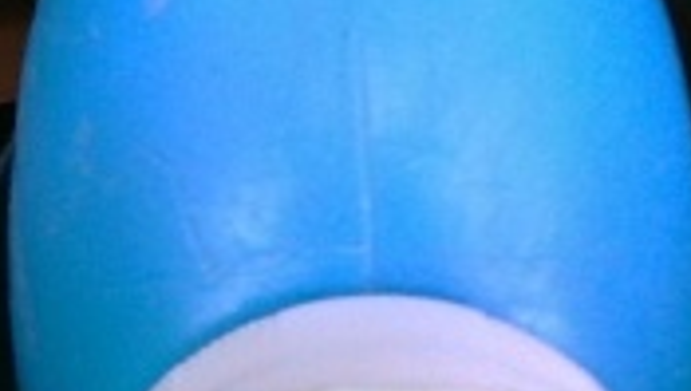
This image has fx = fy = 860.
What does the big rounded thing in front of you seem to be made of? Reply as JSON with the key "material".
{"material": "plastic"}
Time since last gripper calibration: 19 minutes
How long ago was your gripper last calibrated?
19 minutes ago
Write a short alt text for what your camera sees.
A blurry close-up of a rounded blue object with a curved white part at the bottom of the view.
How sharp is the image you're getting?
Blurry and low in detail
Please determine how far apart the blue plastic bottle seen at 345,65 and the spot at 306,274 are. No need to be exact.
Straight-line distance, the blue plastic bottle seen at 345,65 to the spot at 306,274: 17mm.
